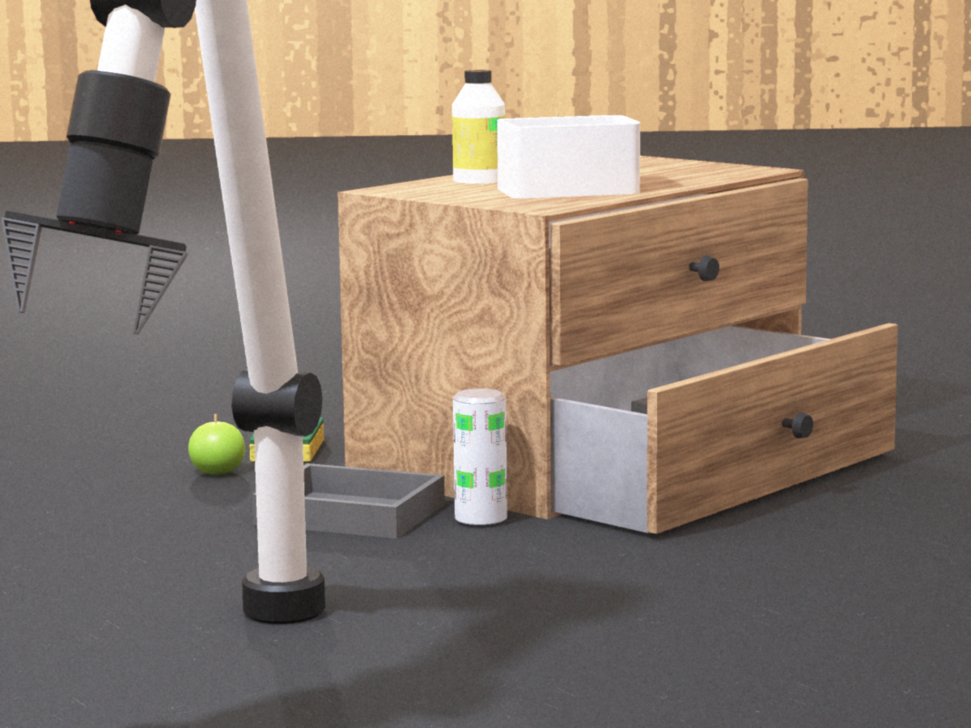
How far is the tray near [369, 489] from me, looking through this camera? Give it in cm. No need to be exact. Use a full sentence.
In this image, the depth of the tray near [369, 489] is roughly 237 cm.

What's the camera's distance to the bottle near [477, 129]? Give it in cm. No need to be exact. Use a full sentence.
From where the picture was taken, the bottle near [477, 129] is about 247 cm away.

Report the depth value at the can near [480, 458]. Give it in cm. No need to be exact. Tell me briefly.
The camera depth at the can near [480, 458] is 224 cm.

How long would a straight line from the tray near [369, 489] to the bin near [569, 156] be? Give it in cm. No need to be exact. Use a full sentence.
In the real scene, the tray near [369, 489] and the bin near [569, 156] are separated by 41 cm, point to point.

